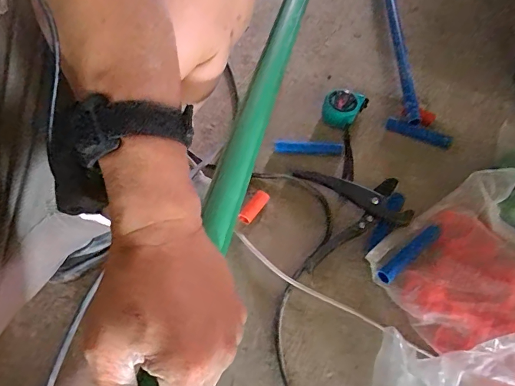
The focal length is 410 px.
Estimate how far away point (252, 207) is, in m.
0.60
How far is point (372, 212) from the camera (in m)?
0.57
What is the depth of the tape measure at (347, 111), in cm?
68.7
